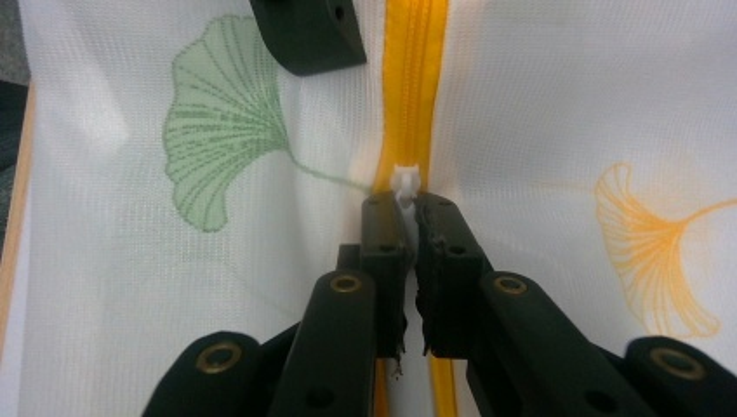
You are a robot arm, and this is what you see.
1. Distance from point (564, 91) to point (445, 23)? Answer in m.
Roughly 0.038 m
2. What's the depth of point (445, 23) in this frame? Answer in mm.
Roughly 92 mm
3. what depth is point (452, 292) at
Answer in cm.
Roughly 7.2 cm
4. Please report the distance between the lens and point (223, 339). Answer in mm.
Roughly 57 mm
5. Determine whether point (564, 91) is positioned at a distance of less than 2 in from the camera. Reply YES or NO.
NO
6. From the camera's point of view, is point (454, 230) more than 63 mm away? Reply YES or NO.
YES
